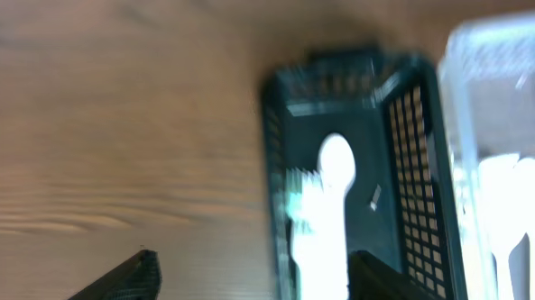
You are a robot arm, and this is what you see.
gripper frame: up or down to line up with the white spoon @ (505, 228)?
down
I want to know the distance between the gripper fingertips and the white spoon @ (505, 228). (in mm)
289 millimetres
